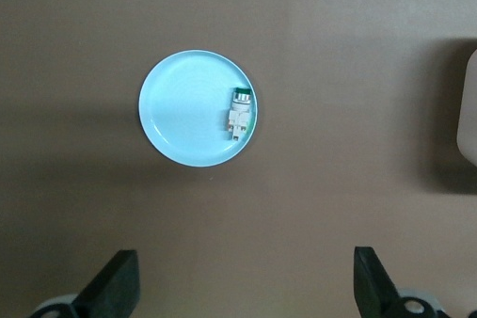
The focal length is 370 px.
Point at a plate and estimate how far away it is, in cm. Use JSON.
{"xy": [176, 105], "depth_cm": 58.0}
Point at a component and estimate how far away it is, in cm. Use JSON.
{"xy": [238, 116], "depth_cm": 55.1}
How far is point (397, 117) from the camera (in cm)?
58.7
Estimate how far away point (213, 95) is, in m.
0.578
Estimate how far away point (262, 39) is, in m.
0.564
